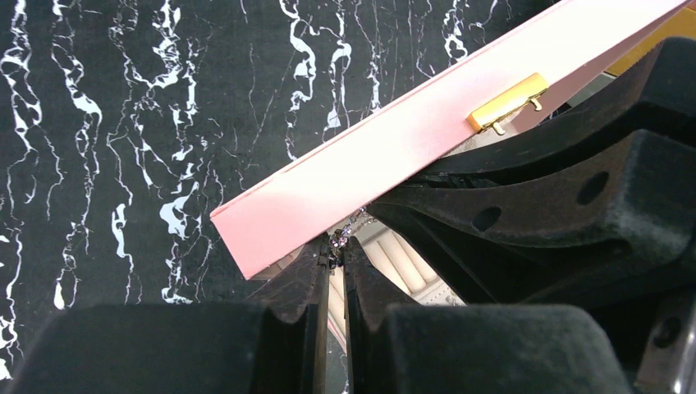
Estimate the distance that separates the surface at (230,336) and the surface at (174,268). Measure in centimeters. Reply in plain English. The estimated distance from the surface at (174,268) to the surface at (230,336) is 35.7cm.
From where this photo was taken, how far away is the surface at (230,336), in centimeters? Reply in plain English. Judging by eye, the surface at (230,336) is 3.2cm from the camera.
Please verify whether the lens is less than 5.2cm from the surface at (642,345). nope
